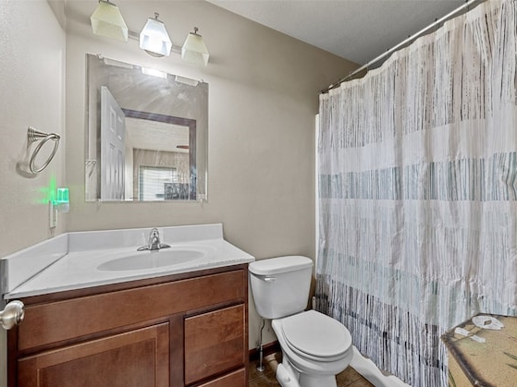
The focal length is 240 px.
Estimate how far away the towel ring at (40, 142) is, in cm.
91.8
